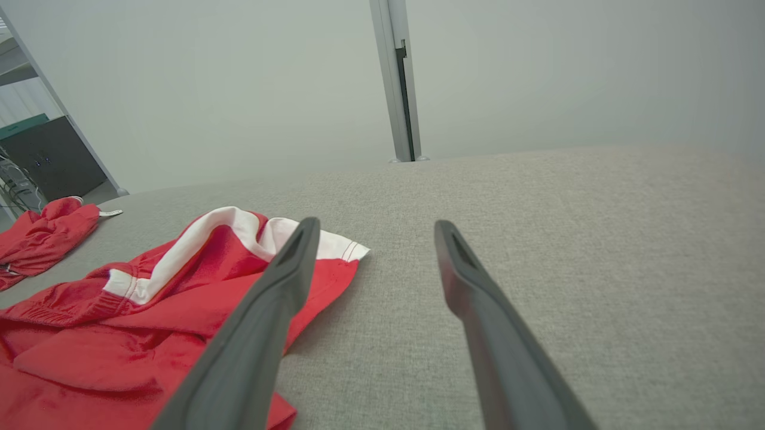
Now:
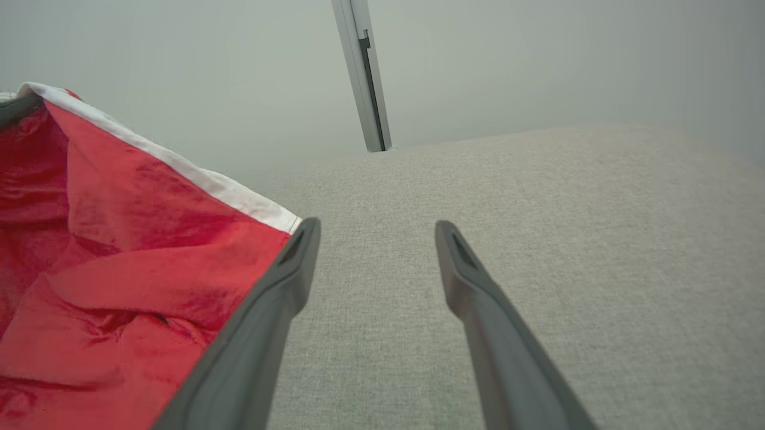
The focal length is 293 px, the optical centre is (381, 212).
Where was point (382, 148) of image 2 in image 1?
[412, 158]
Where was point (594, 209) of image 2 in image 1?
[649, 235]
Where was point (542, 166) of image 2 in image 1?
[589, 186]
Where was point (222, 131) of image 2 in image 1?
[256, 134]
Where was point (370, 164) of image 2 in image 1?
[406, 174]
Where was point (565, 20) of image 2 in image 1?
[608, 35]
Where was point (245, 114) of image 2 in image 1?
[279, 119]
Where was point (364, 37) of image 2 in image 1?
[401, 46]
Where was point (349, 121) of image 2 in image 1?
[381, 129]
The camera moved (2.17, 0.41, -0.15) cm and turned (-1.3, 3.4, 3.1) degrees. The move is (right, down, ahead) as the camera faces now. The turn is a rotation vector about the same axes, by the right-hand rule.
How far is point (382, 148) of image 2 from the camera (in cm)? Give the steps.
Match in image 1: (412, 158)
Lens distortion: small
Corrected for the turn = (412, 158) rotated by (1.3, -3.4, -3.1) degrees = (391, 150)
Parallax in x = 391 − 382 = 9 px, too small to triangulate
Estimated depth ≈ 72.6 cm
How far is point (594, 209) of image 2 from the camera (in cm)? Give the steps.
Match in image 1: (649, 235)
Lens distortion: too large to triangulate
Estimated depth ≈ 23.1 cm
